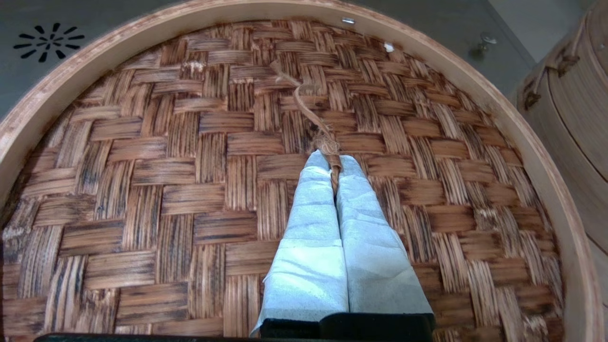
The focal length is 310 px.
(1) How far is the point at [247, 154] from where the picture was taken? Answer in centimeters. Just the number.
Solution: 14.4
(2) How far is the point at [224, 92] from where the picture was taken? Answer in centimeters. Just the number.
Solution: 16.1
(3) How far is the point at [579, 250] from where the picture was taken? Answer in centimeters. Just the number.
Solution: 13.8
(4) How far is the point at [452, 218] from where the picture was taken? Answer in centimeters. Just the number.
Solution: 14.5
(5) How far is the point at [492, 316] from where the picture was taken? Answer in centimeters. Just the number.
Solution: 13.1
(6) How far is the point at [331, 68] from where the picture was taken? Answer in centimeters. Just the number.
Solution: 18.1
